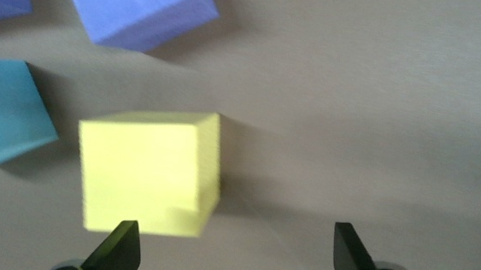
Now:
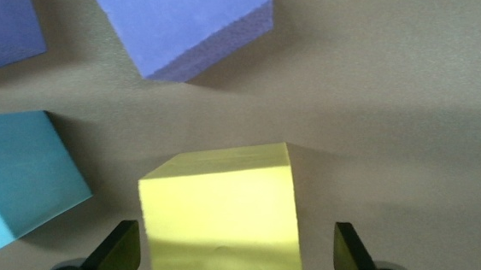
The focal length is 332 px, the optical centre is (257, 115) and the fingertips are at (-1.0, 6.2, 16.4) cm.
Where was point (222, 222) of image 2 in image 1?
[141, 164]
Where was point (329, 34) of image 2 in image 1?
[265, 27]
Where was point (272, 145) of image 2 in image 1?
[204, 113]
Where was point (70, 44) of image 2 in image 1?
[52, 8]
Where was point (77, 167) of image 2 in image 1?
[47, 112]
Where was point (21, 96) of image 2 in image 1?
[8, 47]
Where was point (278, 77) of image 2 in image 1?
[220, 58]
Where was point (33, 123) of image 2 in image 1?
[14, 70]
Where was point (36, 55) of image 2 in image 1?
[23, 14]
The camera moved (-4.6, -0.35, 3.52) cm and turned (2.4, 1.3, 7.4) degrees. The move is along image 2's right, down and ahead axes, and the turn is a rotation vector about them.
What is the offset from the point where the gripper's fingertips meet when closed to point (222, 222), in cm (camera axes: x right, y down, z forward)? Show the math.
In image 1: (141, 164)
Lens distortion: small
Corrected for the turn = (141, 164) rotated by (-2.4, -1.3, -7.4) degrees = (140, 194)
Disparity in x = 140 - 222 = -82 px
Pixels from centre = 140 - 257 = -117 px
Depth = (focal length * move right - pixels from centre * move ahead) / disparity = (332 * (-4.6) - (-117) * 3.52) / (-82) = (-1527.2 - (-411.84)) / (-82) = -1115.36 / (-82) = 13.6 cm
Right of the camera = (x - centre x) * depth / focal length = (222 - 257) * 13.6 / 332 = -1.4 cm
Down from the camera = (y - centre y) * depth / focal length = (222 - 115) * 13.6 / 332 = 4.4 cm
Offset = (right, down, depth) - fingertips = (-1.4, 4.4, 13.6) - (-1.0, 6.2, 16.4) = (-0.4, -1.8, -2.8) cm
Between the fingers? no
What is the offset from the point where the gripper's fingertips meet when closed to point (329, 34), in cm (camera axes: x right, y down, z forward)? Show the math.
In image 1: (265, 27)
Lens distortion: small
Corrected for the turn = (265, 27) rotated by (-2.4, -1.3, -7.4) degrees = (247, 42)
Disparity in x = 247 - 329 = -82 px
Pixels from centre = 247 - 257 = -10 px
Depth = (focal length * move right - pixels from centre * move ahead) / disparity = (332 * (-4.6) - (-10) * 3.52) / (-82) = (-1527.2 - (-35.2)) / (-82) = -1492 / (-82) = 18.2 cm
Right of the camera = (x - centre x) * depth / focal length = (329 - 257) * 18.2 / 332 = 3.9 cm
Down from the camera = (y - centre y) * depth / focal length = (34 - 115) * 18.2 / 332 = -4.4 cm
Offset = (right, down, depth) - fingertips = (3.9, -4.4, 18.2) - (-1.0, 6.2, 16.4) = (4.9, -10.6, 1.8) cm
Between the fingers? no
